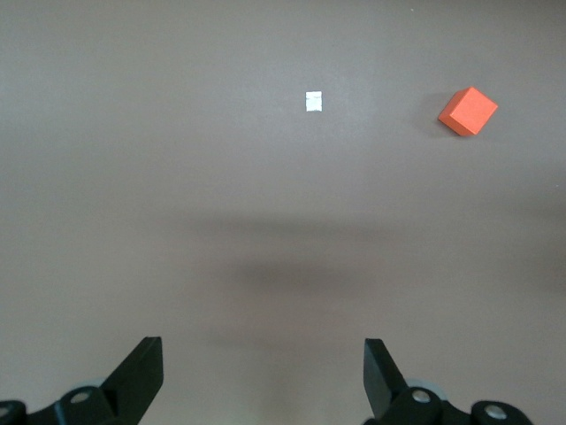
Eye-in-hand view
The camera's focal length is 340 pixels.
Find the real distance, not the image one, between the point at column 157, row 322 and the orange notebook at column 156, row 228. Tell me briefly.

I don't see any orange notebook in this image.

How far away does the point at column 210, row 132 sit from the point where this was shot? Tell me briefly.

Close to 55.5 cm.

